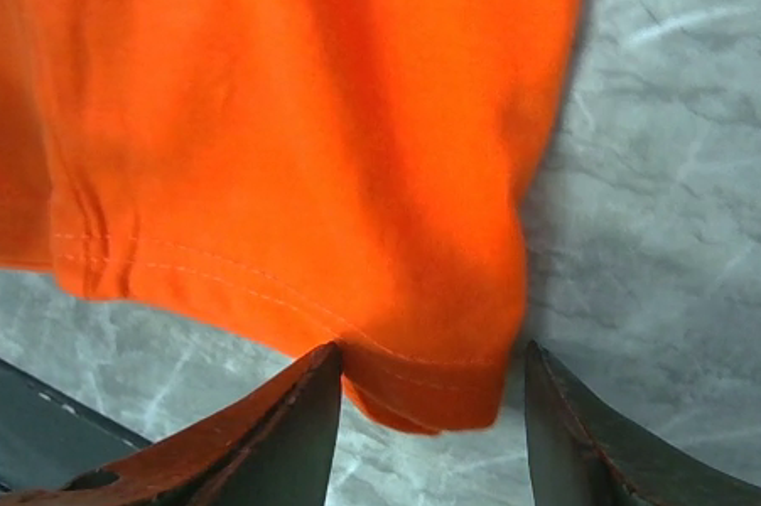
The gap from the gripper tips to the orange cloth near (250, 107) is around 6.8 cm.
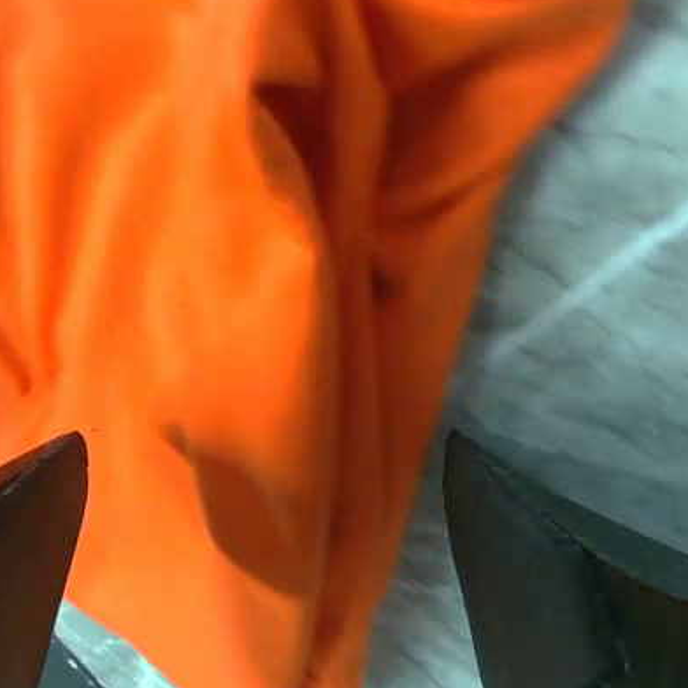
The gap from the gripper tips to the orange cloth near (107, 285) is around 5.2 cm.
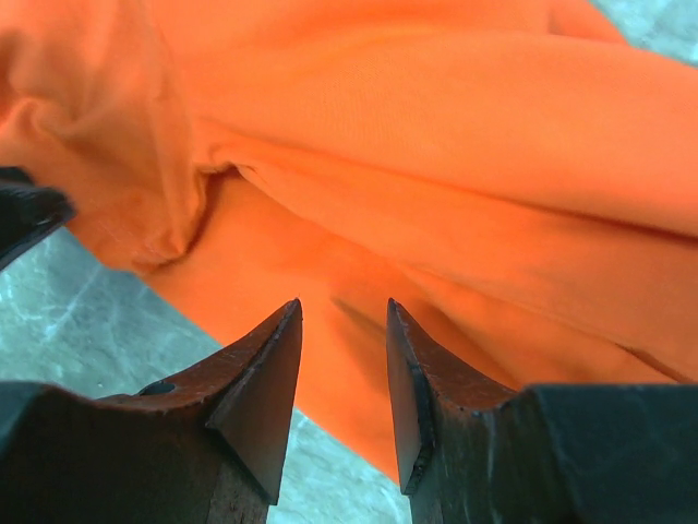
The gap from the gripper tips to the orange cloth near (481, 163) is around 6.7 cm.
